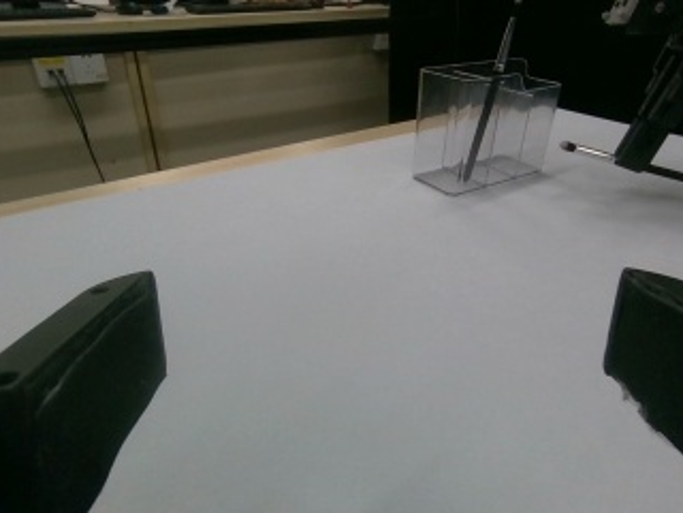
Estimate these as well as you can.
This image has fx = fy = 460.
[request] How far off is point (124,159) from whoever took this picture? Measure in centimeters. Format: JSON
[reply] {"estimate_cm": 144.8}
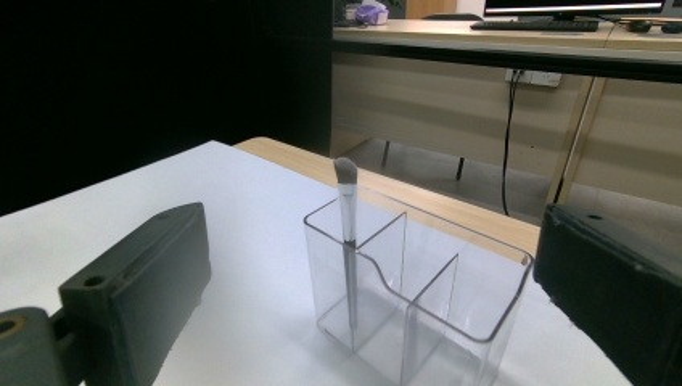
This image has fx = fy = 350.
[request] How far off is point (520,274) from whoever took this picture? Measure in centimeters. Format: JSON
[reply] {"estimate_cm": 19.4}
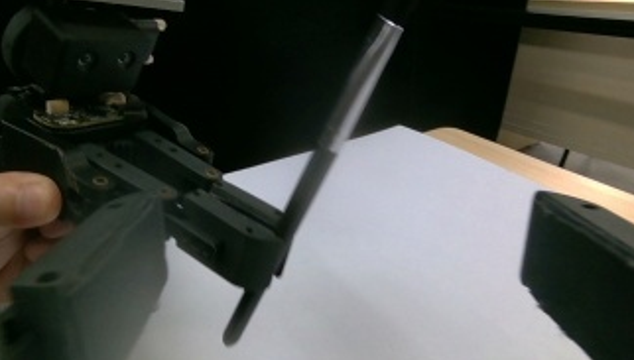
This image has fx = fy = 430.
[request] How far off is point (408,77) from whoever took this picture? Measure in centimeters. Format: JSON
[reply] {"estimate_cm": 149.6}
